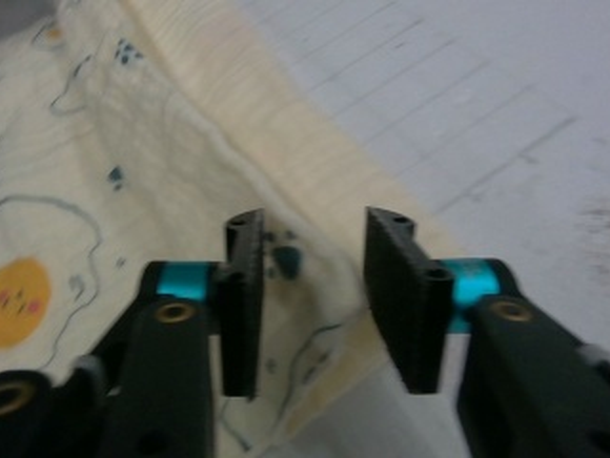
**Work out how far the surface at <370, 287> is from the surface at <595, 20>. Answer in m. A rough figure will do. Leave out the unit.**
0.15

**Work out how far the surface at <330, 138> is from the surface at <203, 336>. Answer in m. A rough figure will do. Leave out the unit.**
0.12

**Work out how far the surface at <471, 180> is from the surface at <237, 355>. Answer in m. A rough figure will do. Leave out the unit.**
0.10

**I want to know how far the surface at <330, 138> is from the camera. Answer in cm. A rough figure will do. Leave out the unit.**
16

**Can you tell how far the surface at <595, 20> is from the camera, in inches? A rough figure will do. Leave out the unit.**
7

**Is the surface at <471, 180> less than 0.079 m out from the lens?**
no

